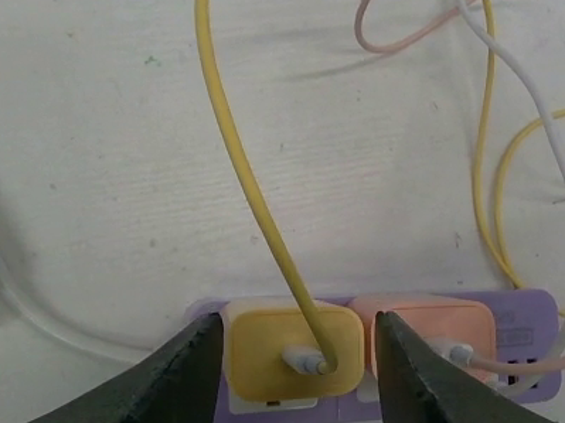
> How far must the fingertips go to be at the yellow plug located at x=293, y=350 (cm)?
1.6
